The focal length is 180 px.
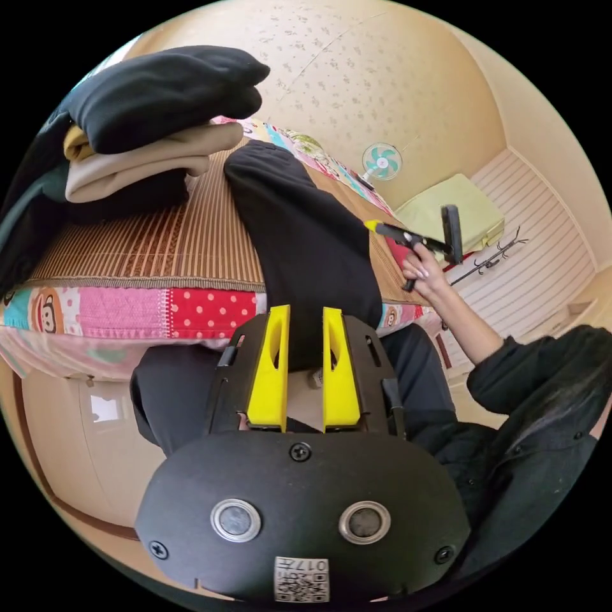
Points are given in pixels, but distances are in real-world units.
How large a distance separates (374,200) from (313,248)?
1220 mm

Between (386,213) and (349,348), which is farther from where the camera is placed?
(386,213)

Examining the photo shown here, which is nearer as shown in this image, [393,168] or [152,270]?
[152,270]

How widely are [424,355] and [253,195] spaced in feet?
2.026

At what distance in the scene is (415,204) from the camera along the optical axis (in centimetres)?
184.2

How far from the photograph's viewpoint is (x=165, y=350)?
20.0cm

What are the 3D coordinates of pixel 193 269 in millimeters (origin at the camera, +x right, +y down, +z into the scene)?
(-147, -53, 198)

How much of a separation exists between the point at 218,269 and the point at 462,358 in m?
2.817

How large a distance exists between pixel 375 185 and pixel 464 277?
61.39 inches

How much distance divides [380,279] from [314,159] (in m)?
1.046

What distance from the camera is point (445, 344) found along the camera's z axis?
207.7cm

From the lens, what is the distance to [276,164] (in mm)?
456

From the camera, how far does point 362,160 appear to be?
125.0 cm

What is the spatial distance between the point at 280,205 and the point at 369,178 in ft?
5.235

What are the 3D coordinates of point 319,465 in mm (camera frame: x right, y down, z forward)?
(3, 45, 42)

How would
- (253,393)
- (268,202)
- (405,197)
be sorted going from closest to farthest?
(253,393) → (268,202) → (405,197)

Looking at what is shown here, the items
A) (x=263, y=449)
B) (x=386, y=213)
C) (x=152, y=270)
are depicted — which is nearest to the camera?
(x=263, y=449)

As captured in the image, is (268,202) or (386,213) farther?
(386,213)

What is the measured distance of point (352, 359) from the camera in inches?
3.32

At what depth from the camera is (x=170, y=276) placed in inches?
7.00

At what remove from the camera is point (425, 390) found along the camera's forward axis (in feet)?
1.335

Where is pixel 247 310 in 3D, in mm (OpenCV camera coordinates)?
(-84, -3, 234)

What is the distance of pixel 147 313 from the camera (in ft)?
0.517
